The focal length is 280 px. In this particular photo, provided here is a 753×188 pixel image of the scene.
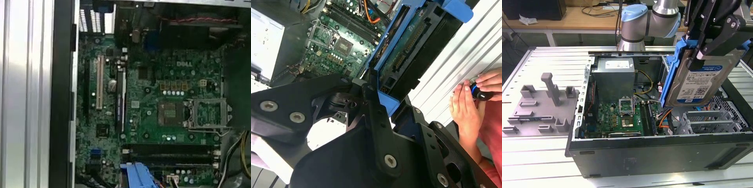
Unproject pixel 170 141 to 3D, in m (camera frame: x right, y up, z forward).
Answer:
(0.074, -0.079, 0.459)

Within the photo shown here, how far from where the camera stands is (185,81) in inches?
18.74

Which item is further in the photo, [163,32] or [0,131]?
[0,131]

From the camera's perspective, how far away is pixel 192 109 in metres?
0.465

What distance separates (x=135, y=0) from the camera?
0.326 meters

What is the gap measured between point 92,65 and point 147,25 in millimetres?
109

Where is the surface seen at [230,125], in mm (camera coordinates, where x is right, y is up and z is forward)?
(168, -51, 445)

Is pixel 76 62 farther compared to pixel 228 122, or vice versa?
pixel 228 122

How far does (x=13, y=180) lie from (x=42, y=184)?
4.9cm

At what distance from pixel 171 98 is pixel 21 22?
0.288 m

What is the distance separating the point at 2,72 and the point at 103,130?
0.653 feet

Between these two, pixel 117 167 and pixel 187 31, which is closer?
pixel 187 31

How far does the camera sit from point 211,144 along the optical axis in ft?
1.515

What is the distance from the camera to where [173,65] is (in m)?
0.479

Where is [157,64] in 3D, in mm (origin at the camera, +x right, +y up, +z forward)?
(54, 49, 477)

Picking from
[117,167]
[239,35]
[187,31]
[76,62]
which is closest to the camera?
[76,62]

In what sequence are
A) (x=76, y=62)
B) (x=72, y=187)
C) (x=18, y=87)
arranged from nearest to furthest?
1. (x=72, y=187)
2. (x=76, y=62)
3. (x=18, y=87)

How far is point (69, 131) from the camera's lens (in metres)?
0.301

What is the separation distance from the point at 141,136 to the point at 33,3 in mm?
295

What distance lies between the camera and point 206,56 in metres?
0.486

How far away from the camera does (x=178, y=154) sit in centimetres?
45.3

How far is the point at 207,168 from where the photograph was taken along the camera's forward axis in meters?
0.458

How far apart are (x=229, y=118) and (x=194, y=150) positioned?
7.6cm
